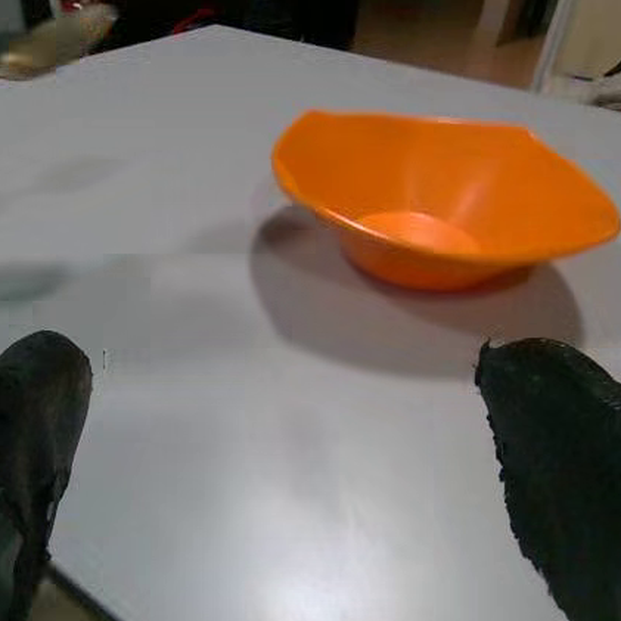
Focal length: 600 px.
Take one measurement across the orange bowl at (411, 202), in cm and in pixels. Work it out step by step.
True span ≈ 16.2 cm
Edge pixels: (283, 191), (620, 220)
Apparent span = √((620 − 283)² + (220 − 191)²) = 338 px
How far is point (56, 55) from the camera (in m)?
0.273
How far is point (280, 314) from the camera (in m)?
0.312
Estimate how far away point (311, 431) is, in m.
0.250
